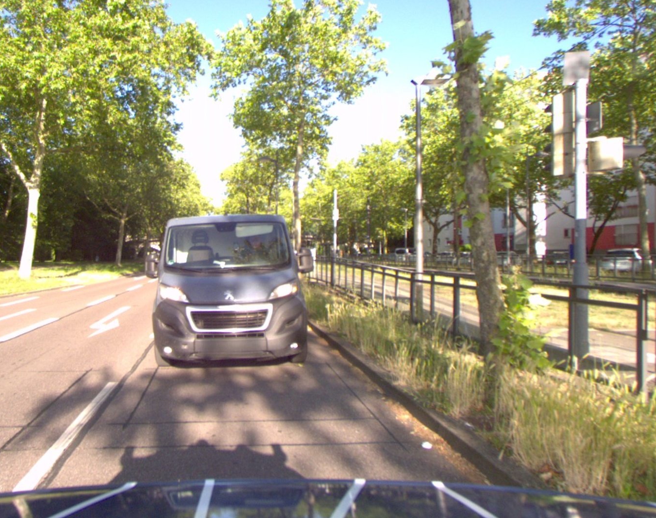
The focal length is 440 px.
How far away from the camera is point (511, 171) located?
482 cm

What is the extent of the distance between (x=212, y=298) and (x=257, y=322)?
617 mm

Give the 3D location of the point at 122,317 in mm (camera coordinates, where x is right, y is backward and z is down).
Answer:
(-5672, -11059, 1602)

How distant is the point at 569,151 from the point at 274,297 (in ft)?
13.8

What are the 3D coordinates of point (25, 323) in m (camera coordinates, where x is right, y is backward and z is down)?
(-7.70, -9.68, 1.66)

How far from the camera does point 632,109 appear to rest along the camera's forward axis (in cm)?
2358

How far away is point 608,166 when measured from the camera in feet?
21.1

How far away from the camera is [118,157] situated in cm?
2417

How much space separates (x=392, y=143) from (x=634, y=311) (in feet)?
134

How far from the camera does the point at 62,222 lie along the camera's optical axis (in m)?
41.4

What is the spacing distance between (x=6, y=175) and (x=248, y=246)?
33.6m

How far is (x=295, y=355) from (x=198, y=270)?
2.43 meters

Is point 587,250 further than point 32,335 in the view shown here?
No

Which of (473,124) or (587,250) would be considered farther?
(587,250)

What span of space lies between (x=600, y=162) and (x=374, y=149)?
125 ft

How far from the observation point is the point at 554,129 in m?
6.73

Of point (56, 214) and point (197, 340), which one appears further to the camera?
point (56, 214)

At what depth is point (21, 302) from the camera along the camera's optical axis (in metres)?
13.9

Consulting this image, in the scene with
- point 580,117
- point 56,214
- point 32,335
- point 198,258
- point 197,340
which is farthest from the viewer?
point 56,214

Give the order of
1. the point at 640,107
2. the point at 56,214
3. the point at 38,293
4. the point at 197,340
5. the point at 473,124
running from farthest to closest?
the point at 56,214
the point at 640,107
the point at 38,293
the point at 197,340
the point at 473,124

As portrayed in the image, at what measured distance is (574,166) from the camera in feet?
22.0

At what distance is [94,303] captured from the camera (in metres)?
14.2

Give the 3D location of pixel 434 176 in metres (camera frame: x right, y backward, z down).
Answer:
(6.88, -35.38, -6.00)
